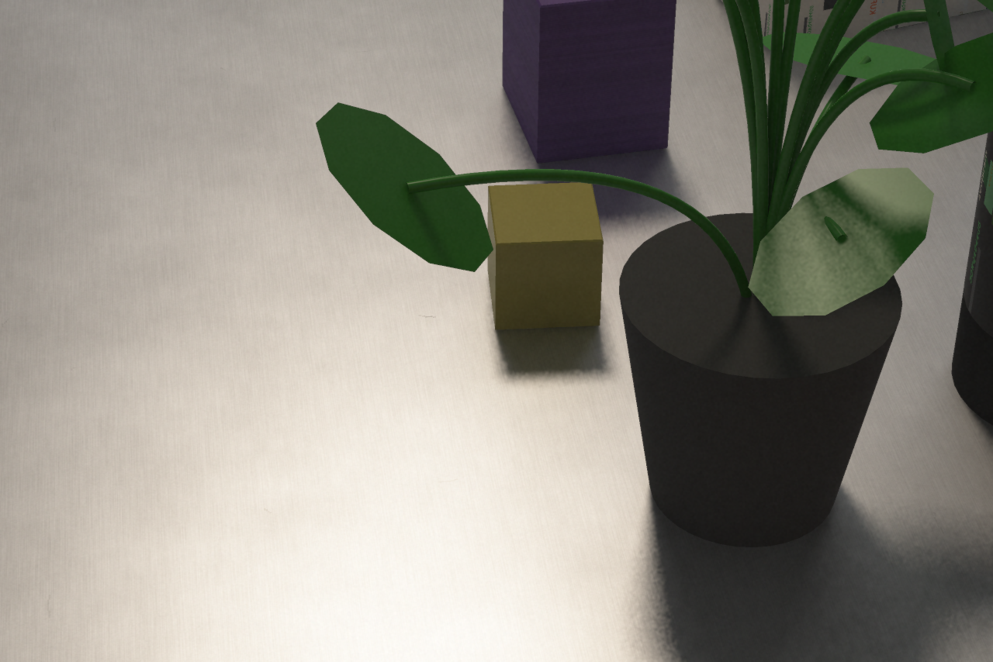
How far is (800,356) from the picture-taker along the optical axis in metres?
0.818

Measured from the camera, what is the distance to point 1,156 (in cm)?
109.0

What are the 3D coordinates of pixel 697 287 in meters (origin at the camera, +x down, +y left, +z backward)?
(-0.016, -0.073, -0.851)

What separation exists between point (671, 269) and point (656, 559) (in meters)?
0.109

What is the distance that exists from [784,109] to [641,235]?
241mm

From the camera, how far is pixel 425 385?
0.953 metres

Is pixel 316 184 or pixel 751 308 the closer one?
pixel 751 308

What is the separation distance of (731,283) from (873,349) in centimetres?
6.2

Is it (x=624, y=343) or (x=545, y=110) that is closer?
(x=624, y=343)

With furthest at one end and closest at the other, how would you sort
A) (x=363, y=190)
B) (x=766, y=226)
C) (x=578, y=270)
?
1. (x=578, y=270)
2. (x=766, y=226)
3. (x=363, y=190)

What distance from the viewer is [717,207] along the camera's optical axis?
1.060 meters

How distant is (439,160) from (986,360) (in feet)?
0.858

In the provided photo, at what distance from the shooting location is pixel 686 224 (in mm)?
884

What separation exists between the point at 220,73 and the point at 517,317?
0.839ft

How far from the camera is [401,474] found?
0.908 meters

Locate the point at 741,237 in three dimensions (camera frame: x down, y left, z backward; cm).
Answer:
(-3.5, -9.2, -87.7)

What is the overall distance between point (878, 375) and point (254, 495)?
242 millimetres

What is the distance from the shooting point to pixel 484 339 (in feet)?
3.210

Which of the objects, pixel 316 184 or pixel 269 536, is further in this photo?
pixel 316 184

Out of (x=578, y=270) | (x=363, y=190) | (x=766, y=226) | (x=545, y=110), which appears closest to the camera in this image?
(x=363, y=190)

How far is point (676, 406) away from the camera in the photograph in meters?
0.837

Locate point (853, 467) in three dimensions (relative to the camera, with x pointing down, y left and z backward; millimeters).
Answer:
(53, -140, -914)

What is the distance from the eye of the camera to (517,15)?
108.6 centimetres
